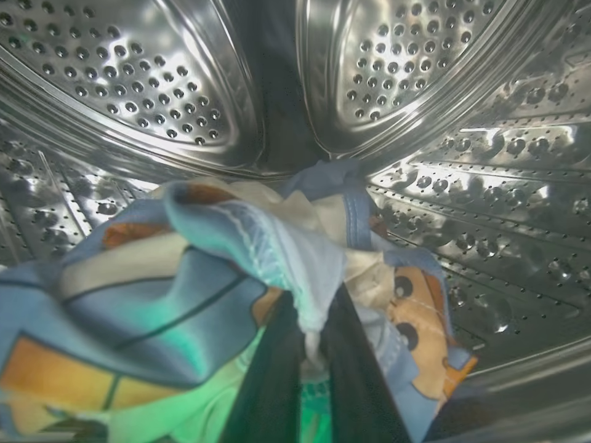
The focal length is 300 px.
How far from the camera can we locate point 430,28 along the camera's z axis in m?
0.25

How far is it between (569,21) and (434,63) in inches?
3.98

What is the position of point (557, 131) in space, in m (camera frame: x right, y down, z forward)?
(0.189, -0.066, 0.200)

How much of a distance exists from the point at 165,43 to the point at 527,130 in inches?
11.60

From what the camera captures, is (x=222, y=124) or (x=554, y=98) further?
(x=222, y=124)

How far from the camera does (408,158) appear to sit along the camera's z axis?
30.1cm

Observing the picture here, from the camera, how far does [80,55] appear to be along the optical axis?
10.07 inches

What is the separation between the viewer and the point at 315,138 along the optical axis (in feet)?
1.03

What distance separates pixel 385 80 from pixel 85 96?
0.27 m

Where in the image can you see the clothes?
(175,289)

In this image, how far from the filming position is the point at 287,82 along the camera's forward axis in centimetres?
27.4

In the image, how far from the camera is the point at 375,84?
284mm

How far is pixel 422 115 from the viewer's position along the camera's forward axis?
0.29m

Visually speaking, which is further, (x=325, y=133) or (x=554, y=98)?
(x=325, y=133)

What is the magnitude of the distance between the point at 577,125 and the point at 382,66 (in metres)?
0.16

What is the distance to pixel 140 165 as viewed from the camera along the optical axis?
28.7cm

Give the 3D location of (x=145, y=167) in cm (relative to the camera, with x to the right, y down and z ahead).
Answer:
(-13.6, -4.9, 28.9)
